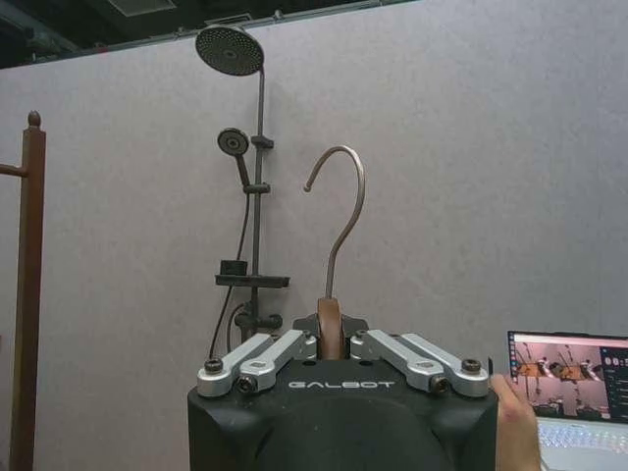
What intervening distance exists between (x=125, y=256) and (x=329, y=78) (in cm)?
119.0

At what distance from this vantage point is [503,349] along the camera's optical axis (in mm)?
1283

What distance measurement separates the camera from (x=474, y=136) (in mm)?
1343

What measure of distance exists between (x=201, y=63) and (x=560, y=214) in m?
1.529

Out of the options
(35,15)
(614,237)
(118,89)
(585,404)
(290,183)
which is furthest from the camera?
(35,15)

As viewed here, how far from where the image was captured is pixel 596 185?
4.028ft

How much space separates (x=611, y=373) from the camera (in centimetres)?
104.1

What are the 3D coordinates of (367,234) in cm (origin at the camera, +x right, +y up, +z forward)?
(21.4, 1.4, 143.6)

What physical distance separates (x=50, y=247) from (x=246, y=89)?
125.1cm

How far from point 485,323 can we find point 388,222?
0.479 m

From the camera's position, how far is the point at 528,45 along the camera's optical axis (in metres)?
1.305

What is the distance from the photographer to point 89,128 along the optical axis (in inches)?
72.97

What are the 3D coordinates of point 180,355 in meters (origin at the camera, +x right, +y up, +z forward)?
(-0.556, -0.505, 1.640)

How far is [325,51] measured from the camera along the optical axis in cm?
152.0

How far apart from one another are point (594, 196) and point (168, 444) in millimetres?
1875

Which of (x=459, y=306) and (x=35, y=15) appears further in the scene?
(x=35, y=15)

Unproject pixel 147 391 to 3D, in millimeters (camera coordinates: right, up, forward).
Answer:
(-712, -673, 1678)

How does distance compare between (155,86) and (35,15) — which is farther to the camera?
(35,15)

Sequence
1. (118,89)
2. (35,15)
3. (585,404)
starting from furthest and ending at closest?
(35,15)
(118,89)
(585,404)

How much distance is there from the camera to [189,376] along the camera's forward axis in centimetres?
162.1

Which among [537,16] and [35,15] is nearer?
[537,16]

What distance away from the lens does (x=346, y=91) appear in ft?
4.875

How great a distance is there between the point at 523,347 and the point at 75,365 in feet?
6.182
